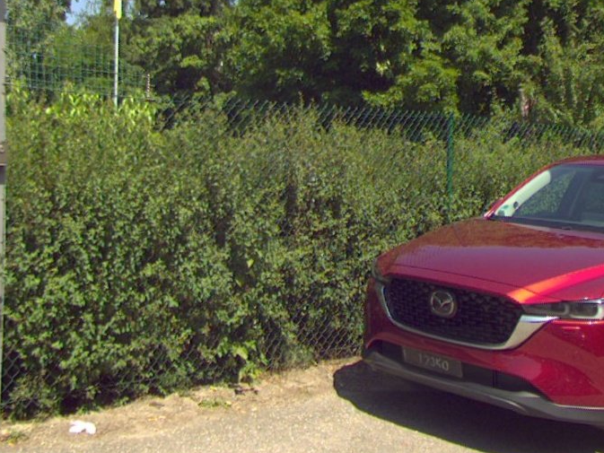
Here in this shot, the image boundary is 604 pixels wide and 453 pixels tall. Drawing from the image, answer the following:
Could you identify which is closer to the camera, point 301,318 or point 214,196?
point 214,196

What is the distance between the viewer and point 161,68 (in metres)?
44.4

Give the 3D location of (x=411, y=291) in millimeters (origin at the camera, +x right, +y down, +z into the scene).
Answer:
(644, 368, 5406)

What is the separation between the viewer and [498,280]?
4953mm

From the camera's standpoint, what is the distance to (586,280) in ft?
16.1

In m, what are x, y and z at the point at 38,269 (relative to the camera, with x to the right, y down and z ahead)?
(-1.46, 0.23, 4.85)

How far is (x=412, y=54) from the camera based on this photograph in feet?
85.0

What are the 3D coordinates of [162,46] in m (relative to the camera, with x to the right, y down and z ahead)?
(-6.94, -8.62, 43.53)

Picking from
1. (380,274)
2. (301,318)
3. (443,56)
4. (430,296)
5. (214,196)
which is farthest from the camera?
(443,56)

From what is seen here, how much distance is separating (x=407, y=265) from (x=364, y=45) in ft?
64.4

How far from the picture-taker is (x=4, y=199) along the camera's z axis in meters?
4.70

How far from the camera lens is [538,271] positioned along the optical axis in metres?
4.94

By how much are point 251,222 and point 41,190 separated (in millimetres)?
1468

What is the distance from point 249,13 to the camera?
28.0m

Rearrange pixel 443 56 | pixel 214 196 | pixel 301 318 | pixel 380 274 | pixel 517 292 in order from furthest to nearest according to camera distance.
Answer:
1. pixel 443 56
2. pixel 301 318
3. pixel 380 274
4. pixel 214 196
5. pixel 517 292

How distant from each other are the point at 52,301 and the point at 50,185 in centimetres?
63

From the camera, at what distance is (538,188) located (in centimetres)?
683

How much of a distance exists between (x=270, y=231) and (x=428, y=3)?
887 inches

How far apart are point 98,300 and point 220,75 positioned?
42931mm

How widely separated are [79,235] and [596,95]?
66.3 feet

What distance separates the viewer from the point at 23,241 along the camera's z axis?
189 inches

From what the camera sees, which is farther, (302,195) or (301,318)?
(301,318)

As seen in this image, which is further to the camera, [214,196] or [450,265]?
[214,196]
